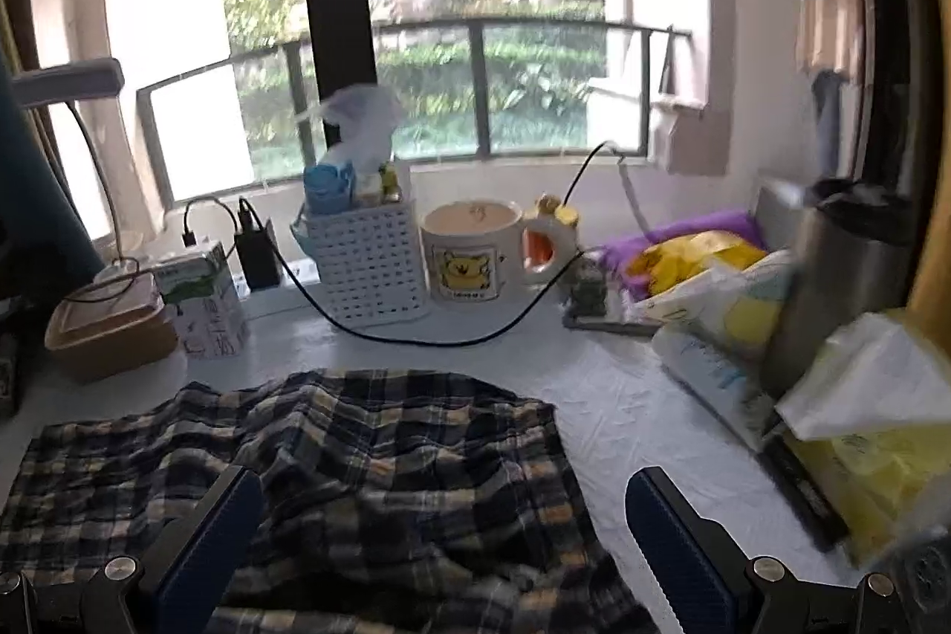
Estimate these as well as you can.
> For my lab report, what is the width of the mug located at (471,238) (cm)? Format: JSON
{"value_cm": 14.6}
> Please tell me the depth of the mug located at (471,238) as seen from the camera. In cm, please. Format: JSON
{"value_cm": 39.3}
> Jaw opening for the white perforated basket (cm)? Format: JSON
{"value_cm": 9.3}
